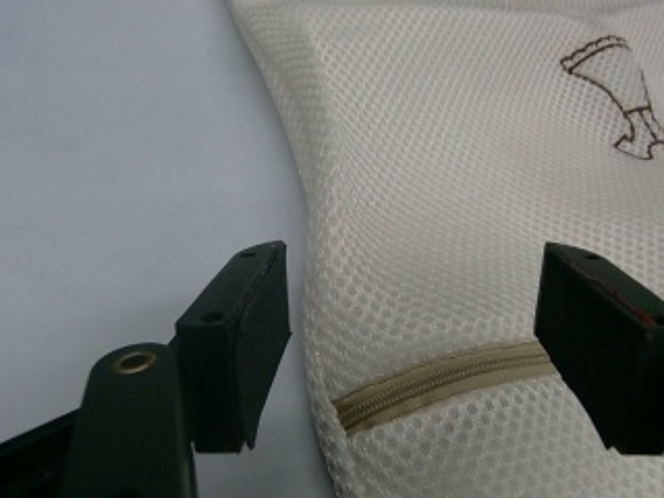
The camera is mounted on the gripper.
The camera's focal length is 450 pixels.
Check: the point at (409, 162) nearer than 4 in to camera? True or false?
false
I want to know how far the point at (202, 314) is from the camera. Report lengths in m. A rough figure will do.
0.07 m
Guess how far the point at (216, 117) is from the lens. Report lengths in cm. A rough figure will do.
20 cm
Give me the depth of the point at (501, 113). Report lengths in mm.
220 mm
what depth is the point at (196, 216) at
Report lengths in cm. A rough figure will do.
17 cm
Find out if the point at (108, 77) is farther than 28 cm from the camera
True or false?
false
